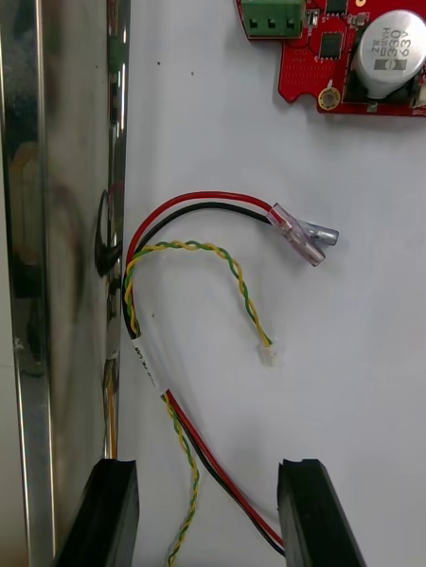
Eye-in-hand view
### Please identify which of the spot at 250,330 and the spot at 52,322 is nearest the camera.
The spot at 52,322 sits closer.

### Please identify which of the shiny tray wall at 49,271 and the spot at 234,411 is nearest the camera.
The shiny tray wall at 49,271 sits closer.

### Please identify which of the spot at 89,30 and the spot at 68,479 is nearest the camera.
The spot at 89,30 sits closer.

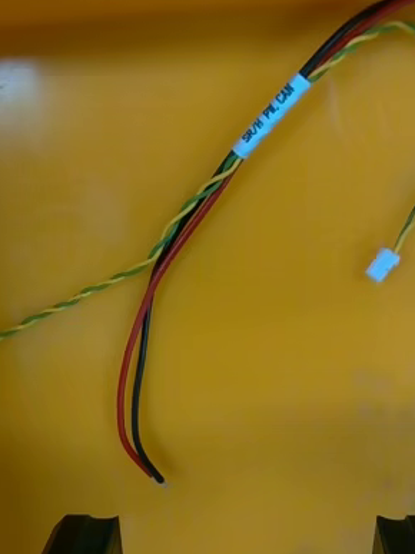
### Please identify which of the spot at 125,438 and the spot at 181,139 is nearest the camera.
The spot at 181,139 sits closer.

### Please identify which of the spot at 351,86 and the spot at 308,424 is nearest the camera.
The spot at 351,86 sits closer.

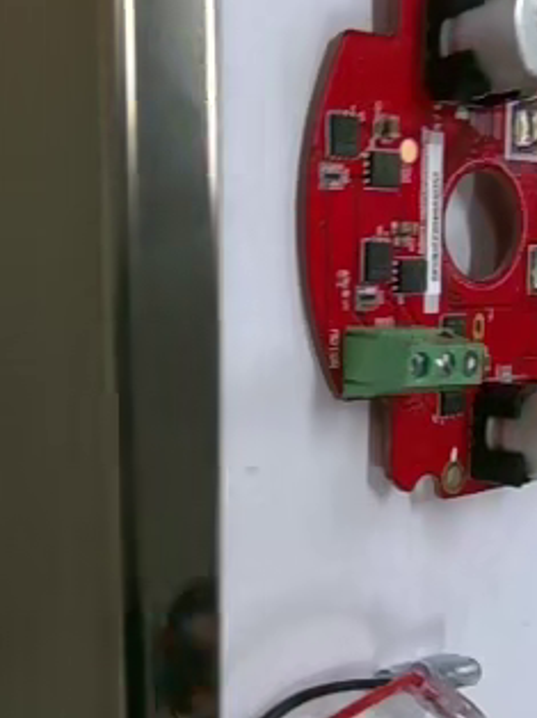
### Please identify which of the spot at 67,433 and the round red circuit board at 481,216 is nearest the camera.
The spot at 67,433 sits closer.

